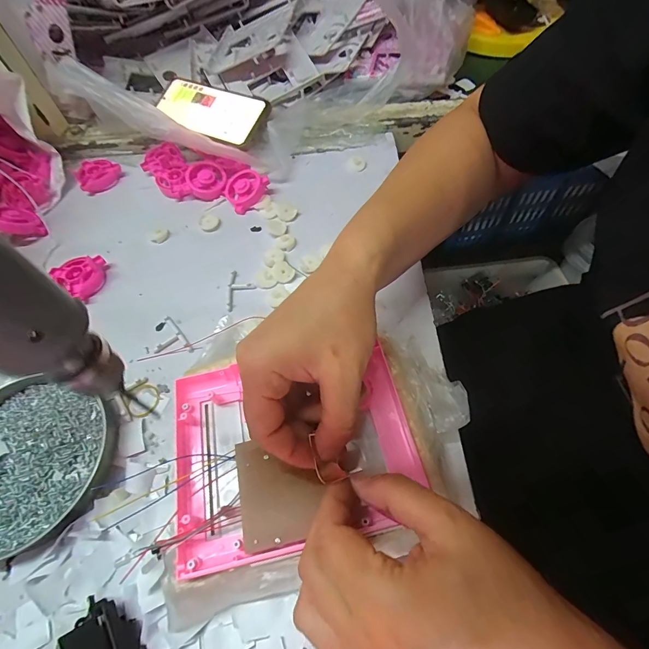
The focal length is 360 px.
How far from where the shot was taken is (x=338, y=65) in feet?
1.66

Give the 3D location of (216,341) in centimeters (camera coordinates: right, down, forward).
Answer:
(-9.7, 1.5, 31.8)

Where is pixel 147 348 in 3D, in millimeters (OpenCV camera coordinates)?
(-170, 23, 341)

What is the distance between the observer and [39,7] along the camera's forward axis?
1.504 ft

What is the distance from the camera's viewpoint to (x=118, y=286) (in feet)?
1.26

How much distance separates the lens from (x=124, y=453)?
0.29m

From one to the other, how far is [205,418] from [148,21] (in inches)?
26.35

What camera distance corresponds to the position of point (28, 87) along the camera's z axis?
45.6 centimetres

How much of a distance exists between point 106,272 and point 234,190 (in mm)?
175

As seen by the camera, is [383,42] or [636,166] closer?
[636,166]

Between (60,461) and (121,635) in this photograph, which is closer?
(121,635)

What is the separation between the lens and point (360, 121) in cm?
47.2

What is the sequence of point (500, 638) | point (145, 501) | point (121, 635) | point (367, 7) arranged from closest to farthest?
1. point (500, 638)
2. point (121, 635)
3. point (145, 501)
4. point (367, 7)

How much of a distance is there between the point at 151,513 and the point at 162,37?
2.427 ft

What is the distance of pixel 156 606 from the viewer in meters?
0.23

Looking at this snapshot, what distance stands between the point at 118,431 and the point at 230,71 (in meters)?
0.49

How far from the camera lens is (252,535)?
0.22 metres

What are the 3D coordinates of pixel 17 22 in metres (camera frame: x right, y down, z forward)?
(-0.372, -0.367, 0.432)

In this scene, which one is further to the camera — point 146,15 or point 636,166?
point 146,15

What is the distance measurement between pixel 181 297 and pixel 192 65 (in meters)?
0.41

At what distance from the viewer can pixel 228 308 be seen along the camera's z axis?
357mm

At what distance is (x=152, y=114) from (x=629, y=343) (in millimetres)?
482

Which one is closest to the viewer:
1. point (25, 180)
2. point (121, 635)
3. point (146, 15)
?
point (121, 635)
